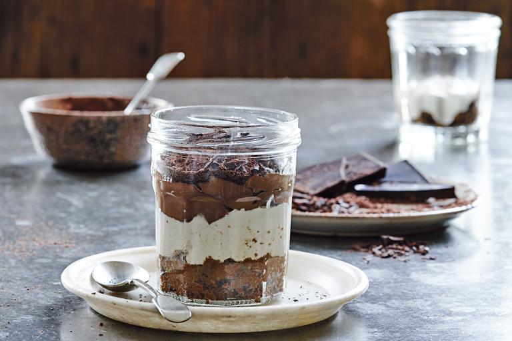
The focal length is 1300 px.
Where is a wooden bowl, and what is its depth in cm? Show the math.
Location: (89, 129)
Edges: (25, 124), (146, 134)
Apparent span = sqrt((146 - 25)^2 + (134 - 124)^2) = 121 px
True span ≈ 9.6 cm
Depth = focal length * true span / apparent span = 1300 * 9.6 / 121 = 103.1 cm
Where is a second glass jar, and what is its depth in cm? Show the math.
Location: (445, 69)
Edges: (435, 10), (455, 137)
Apparent span = sqrt((455 - 435)^2 + (137 - 10)^2) = 129 px
True span ≈ 11.7 cm
Depth = focal length * true span / apparent span = 1300 * 11.7 / 129 = 117.9 cm
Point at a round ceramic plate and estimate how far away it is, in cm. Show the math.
Location: (282, 313)
Edges: (63, 284), (359, 294)
Apparent span = sqrt((359 - 63)^2 + (294 - 284)^2) = 296 px
True span ≈ 14.7 cm
Depth = focal length * true span / apparent span = 1300 * 14.7 / 296 = 64.6 cm
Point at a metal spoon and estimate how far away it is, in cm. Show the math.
Location: (138, 279)
Edges: (98, 264), (190, 317)
Apparent span = sqrt((190 - 98)^2 + (317 - 264)^2) = 106 px
True span ≈ 5.5 cm
Depth = focal length * true span / apparent span = 1300 * 5.5 / 106 = 67.5 cm
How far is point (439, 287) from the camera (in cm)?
72.3
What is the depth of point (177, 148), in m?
0.658
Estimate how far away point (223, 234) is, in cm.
65.4
